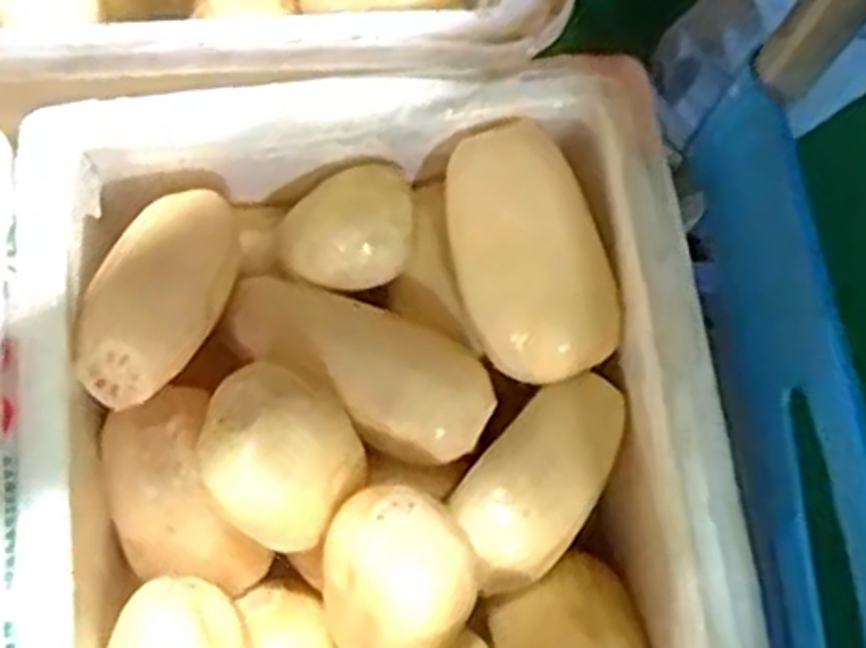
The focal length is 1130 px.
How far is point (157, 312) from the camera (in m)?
0.61
